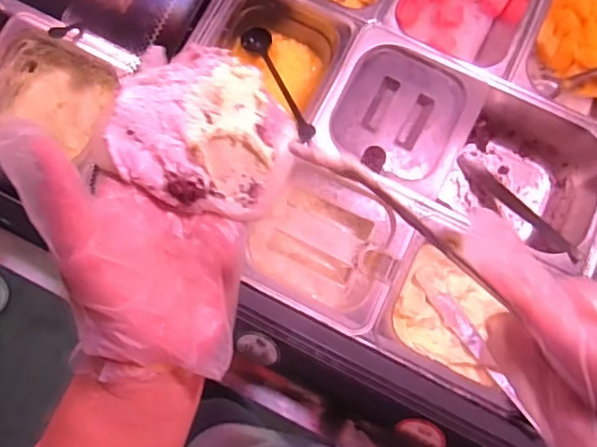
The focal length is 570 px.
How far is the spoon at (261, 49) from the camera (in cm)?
68.7
